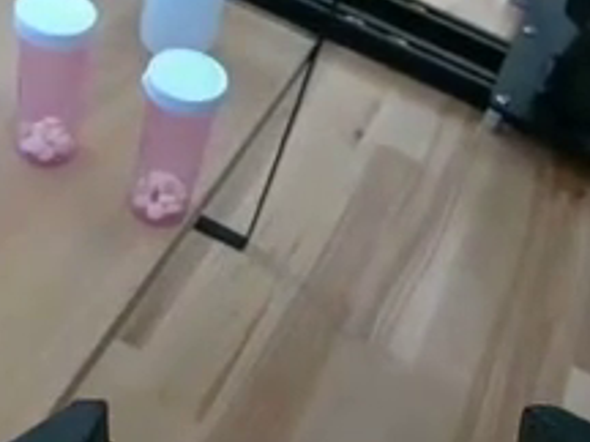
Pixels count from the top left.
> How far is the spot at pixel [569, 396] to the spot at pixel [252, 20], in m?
They're about 0.281 metres apart.
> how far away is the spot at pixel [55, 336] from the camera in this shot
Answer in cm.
The spot at pixel [55, 336] sits about 27.7 centimetres away.
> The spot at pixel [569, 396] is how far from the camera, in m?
0.513 metres, roughly.
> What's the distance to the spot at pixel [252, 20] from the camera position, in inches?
16.5 inches.
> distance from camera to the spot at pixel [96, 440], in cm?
I'd estimate 9.2 centimetres.
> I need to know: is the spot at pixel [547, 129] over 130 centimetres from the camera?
no
